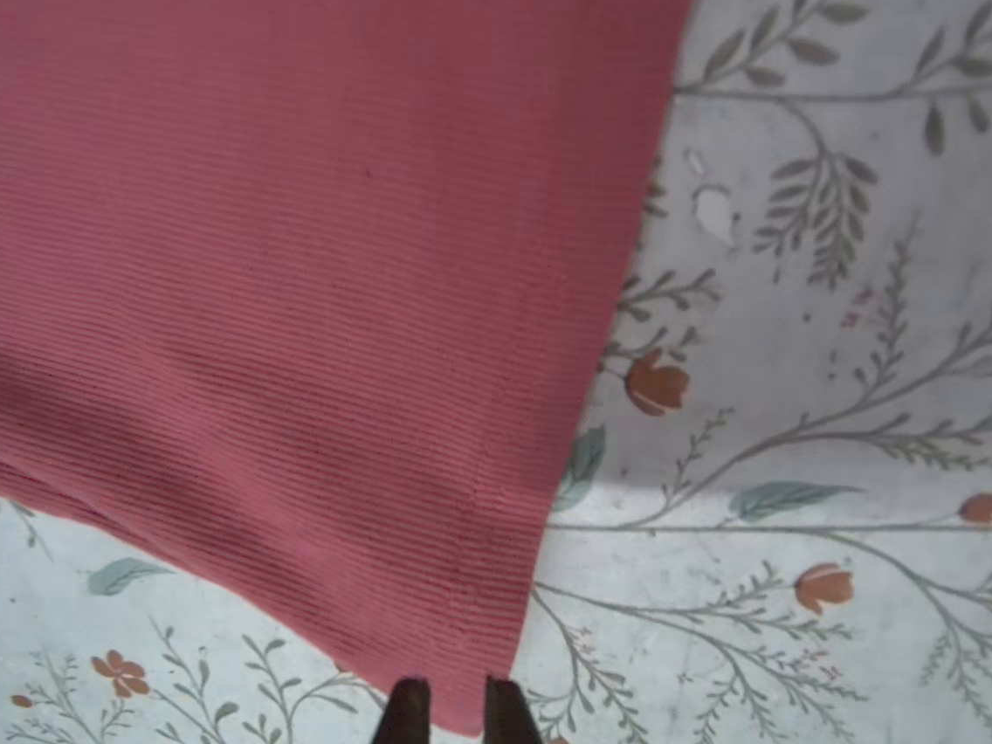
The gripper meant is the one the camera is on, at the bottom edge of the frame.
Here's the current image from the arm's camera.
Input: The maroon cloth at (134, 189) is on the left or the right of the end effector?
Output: left
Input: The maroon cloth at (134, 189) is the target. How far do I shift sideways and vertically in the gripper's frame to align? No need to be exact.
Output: 0.07 m to the left, 0.07 m up
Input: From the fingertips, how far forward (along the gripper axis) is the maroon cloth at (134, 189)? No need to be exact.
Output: approx. 0.06 m
